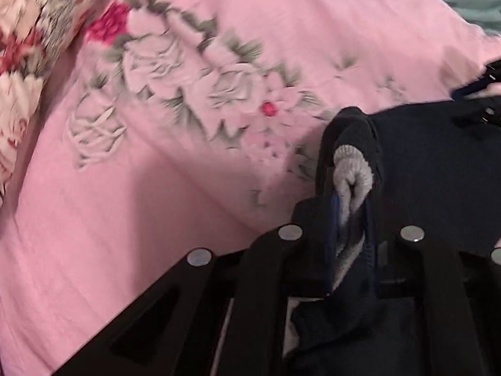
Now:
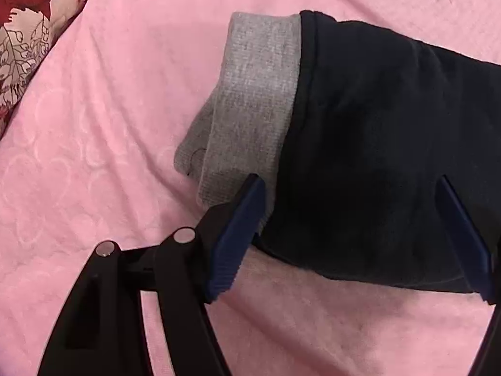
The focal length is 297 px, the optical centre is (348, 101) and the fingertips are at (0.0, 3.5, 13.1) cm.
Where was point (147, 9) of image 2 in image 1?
[69, 305]
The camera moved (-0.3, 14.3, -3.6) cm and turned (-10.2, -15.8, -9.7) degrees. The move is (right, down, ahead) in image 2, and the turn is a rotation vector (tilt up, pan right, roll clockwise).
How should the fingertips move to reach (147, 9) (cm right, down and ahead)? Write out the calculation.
Same point in image 1: (69, 305)
Lens distortion: too large to triangulate
Estimated depth ≈ 17.7 cm
Right of the camera ≈ -15.1 cm
Down from the camera ≈ -6.8 cm
From the fingertips = (right, down, depth) − fingertips = (-15.1, -6.8, 17.7) − (0.0, 3.5, 13.1) = (-15.1, -10.3, 4.6) cm
Between the fingers? no
